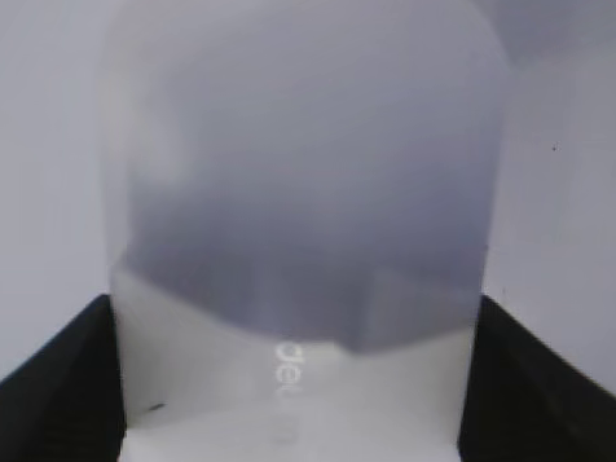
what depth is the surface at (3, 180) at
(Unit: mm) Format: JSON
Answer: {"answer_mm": 245}
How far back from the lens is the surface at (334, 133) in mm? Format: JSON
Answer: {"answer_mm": 96}
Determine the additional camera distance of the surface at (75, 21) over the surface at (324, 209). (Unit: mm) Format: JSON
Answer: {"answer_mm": 137}
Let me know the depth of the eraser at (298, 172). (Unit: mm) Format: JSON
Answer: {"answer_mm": 98}
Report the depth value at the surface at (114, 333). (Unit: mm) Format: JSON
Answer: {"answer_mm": 106}
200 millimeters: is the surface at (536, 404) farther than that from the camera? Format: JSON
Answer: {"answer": false}
